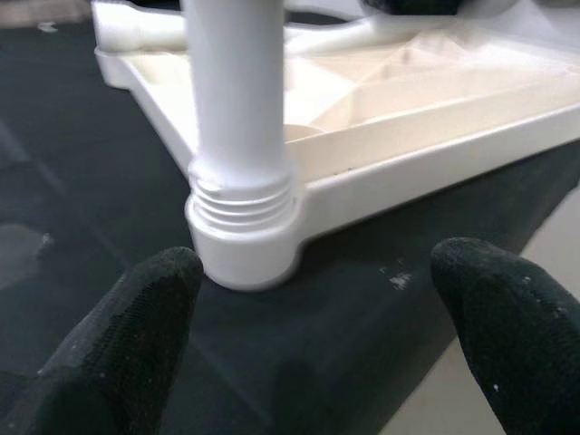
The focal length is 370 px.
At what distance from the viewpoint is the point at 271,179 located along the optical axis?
159 mm

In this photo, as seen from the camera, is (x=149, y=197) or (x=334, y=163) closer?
(x=334, y=163)

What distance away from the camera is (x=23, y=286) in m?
0.190

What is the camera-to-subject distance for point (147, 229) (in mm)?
228

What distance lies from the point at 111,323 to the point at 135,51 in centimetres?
40.8

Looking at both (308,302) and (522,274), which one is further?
(308,302)

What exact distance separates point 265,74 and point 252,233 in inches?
2.70

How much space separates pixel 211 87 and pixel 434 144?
159 mm

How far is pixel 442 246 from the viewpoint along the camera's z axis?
0.318 ft

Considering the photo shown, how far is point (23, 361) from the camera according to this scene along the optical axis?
0.159 metres

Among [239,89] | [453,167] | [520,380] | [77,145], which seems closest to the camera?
[520,380]

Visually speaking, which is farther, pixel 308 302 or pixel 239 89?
pixel 308 302

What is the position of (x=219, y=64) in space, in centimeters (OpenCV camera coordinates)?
(-2.6, -5.4, 13.1)

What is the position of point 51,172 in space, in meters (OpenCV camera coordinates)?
(-0.183, -0.033, 0.278)

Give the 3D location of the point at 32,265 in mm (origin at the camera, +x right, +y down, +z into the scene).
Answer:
(-143, 27, 202)

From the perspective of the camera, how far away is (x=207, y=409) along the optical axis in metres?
0.147

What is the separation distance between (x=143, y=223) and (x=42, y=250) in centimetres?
5.6

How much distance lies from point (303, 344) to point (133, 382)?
0.117m

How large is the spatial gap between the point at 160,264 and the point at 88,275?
0.462 feet

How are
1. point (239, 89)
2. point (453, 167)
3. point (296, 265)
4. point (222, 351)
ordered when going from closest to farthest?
point (239, 89) < point (222, 351) < point (296, 265) < point (453, 167)

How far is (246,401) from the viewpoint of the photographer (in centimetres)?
15.0

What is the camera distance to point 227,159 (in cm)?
15.3

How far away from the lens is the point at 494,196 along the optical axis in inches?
10.66
